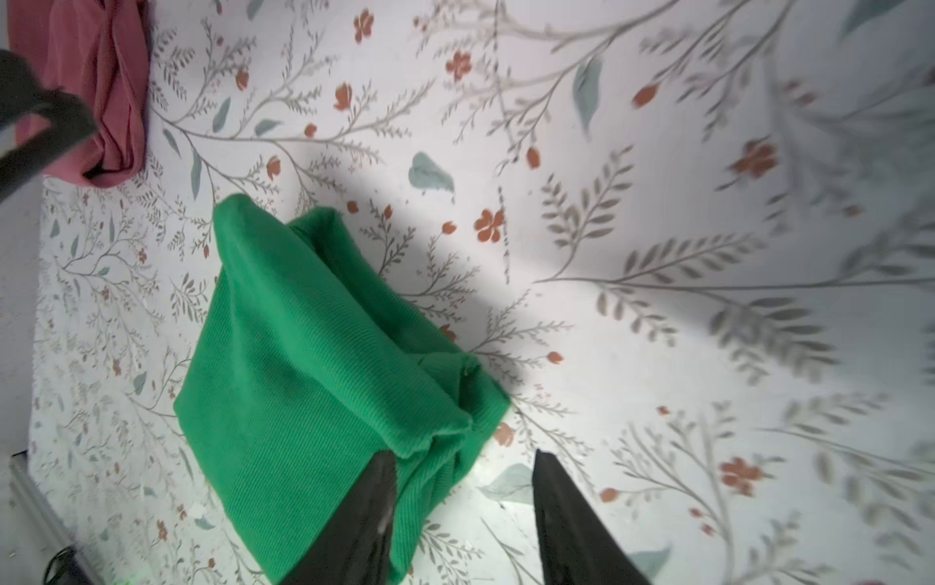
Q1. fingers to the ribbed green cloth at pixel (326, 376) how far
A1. 3.1 inches

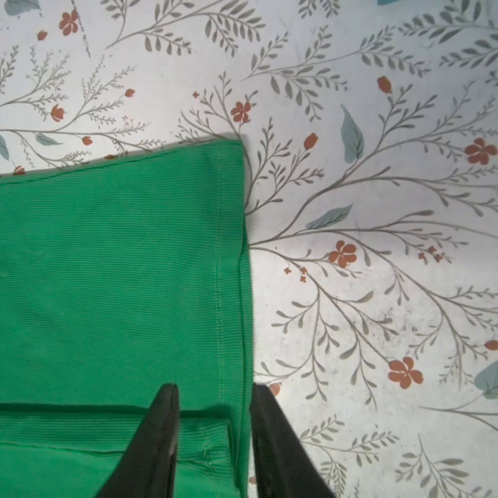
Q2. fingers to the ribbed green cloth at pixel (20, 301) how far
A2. 7.5 inches

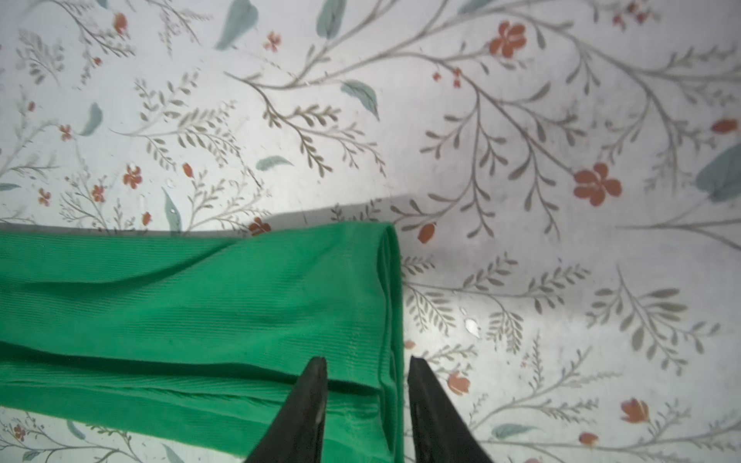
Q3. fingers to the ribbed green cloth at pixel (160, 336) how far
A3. 5.8 inches

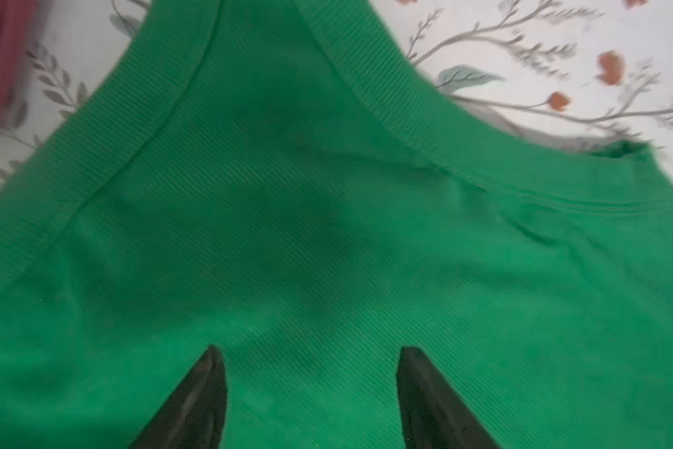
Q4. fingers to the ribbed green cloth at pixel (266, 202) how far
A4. 2.2 inches

